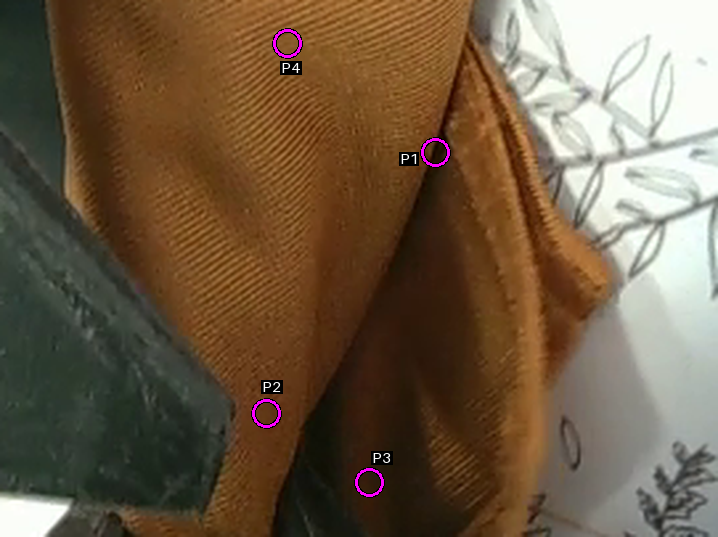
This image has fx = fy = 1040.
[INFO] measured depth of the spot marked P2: 11.1 cm.
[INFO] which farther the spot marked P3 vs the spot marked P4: The spot marked P3.
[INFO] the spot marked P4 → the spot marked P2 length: 3.8 cm.
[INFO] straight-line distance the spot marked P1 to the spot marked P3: 4.1 cm.
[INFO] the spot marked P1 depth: 11.5 cm.
